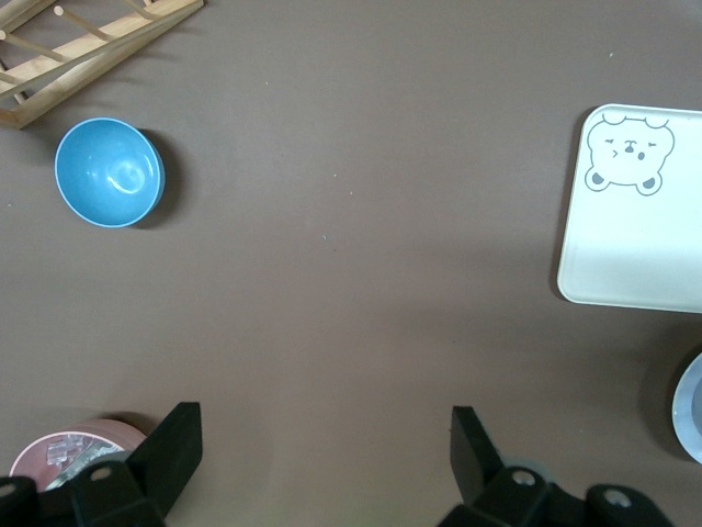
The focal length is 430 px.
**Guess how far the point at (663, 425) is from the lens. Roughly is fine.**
633 mm.

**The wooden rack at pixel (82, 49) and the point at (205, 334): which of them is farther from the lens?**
The point at (205, 334).

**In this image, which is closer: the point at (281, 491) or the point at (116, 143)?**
The point at (116, 143).

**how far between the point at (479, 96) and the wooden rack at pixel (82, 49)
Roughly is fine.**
494 mm.

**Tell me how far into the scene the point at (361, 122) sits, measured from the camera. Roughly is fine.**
564 mm.

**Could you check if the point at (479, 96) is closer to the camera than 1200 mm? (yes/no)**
Yes.

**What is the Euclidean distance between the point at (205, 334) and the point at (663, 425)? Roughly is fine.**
694 mm.

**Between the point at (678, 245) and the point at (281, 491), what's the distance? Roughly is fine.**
682 mm.

